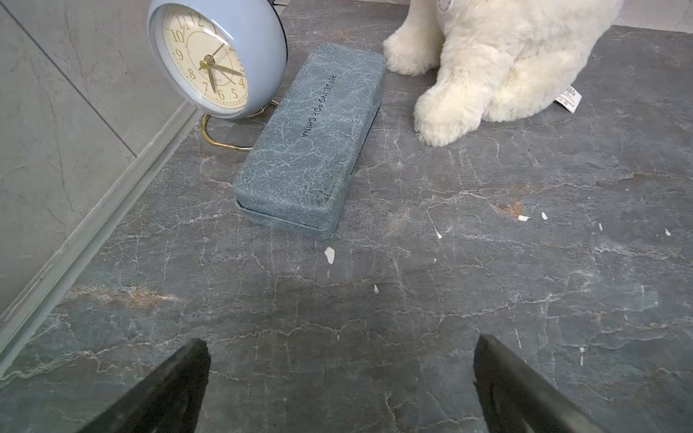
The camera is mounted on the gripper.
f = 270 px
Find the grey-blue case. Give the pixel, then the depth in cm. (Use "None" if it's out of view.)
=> (309, 139), 17.9cm
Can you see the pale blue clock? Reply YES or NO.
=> YES.
